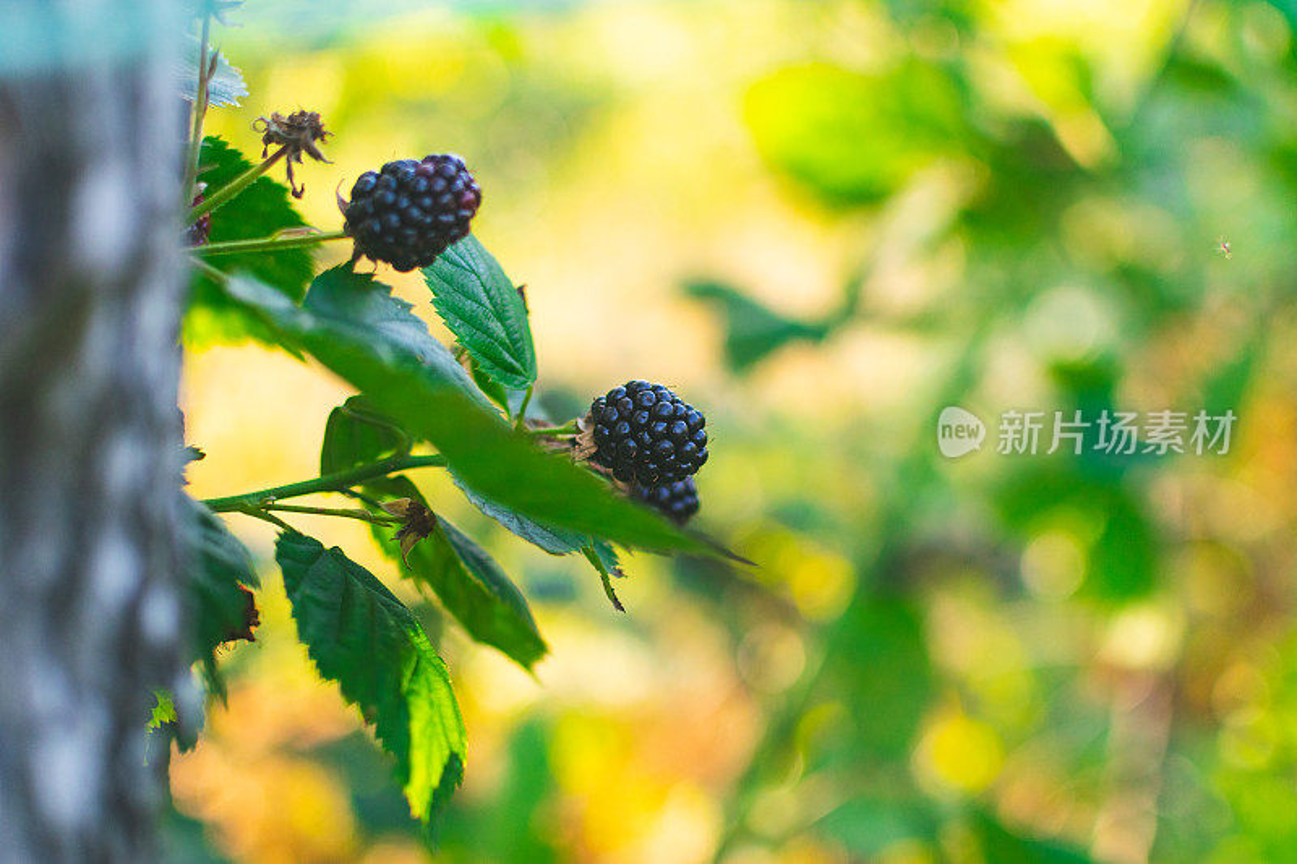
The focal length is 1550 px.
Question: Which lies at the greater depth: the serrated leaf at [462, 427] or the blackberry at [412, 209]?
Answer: That's the blackberry.

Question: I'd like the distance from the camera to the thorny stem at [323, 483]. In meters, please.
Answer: 0.235 meters from the camera.

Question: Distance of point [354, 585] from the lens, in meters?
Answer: Its depth is about 0.231 meters.

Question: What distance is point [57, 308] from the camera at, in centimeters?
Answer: Roughly 17.1 centimeters from the viewpoint.

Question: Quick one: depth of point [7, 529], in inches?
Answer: 6.8 inches from the camera.

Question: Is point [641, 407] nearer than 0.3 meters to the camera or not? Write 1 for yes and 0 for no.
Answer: 1

